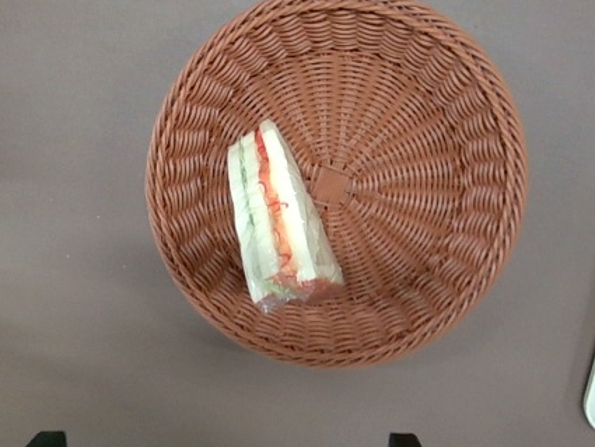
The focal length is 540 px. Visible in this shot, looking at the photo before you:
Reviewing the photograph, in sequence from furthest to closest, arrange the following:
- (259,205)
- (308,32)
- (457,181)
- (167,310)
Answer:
(167,310) > (457,181) > (308,32) > (259,205)

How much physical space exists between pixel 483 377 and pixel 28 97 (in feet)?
1.582

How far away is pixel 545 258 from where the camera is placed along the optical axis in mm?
487

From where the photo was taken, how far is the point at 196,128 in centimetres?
44.5

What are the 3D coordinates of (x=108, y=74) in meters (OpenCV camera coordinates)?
(-0.163, -0.127, 0.470)

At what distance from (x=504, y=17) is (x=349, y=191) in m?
0.187

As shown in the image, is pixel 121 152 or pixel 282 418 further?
pixel 282 418

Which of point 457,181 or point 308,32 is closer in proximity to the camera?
point 308,32

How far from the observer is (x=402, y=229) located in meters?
0.466

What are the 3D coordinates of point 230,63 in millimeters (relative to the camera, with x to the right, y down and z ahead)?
(-52, -123, 428)

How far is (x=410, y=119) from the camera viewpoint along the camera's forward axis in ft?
1.483

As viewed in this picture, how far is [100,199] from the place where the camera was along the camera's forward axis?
0.485 meters

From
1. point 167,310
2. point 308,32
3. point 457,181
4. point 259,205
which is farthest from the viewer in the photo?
point 167,310

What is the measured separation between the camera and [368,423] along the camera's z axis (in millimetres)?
512

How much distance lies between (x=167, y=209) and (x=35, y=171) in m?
0.143

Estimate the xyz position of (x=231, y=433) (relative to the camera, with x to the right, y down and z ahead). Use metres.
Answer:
(-0.065, 0.206, 0.515)

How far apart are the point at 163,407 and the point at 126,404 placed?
36mm

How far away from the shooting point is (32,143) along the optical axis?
478 mm

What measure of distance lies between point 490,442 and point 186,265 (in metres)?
0.334

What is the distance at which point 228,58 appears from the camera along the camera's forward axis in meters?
0.424

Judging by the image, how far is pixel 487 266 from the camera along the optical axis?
0.428 metres

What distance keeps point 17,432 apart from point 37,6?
40.2cm

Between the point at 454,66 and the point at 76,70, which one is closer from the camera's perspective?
the point at 454,66
